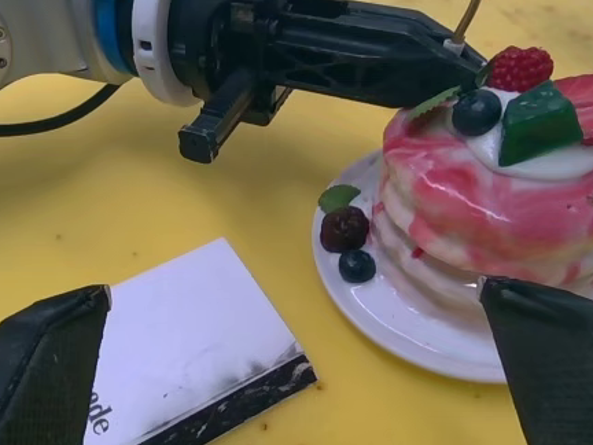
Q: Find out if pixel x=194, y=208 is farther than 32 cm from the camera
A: no
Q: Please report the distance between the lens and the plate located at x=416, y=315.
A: 19.9 cm
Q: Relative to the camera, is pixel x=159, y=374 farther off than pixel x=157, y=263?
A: no
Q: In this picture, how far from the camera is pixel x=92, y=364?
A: 9.1 cm
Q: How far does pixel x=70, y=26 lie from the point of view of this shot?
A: 21.2 cm
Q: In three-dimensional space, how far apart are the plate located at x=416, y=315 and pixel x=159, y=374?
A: 9.6 cm
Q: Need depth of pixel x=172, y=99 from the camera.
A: 21.2 cm
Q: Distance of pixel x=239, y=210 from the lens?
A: 25.0 cm
